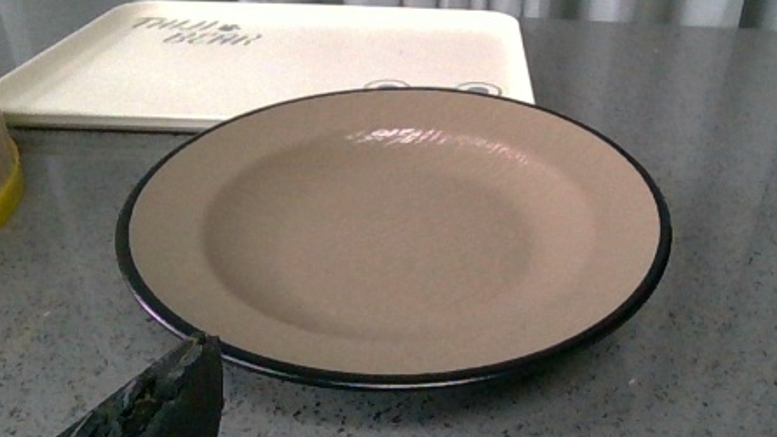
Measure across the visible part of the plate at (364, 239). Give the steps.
Physical size ≈ 21.3 cm
Edges: (117, 238), (669, 238)
Apparent size = 669 − 117 = 552 px
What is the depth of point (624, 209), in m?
0.296
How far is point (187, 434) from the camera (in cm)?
8.7
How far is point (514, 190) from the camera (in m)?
0.342
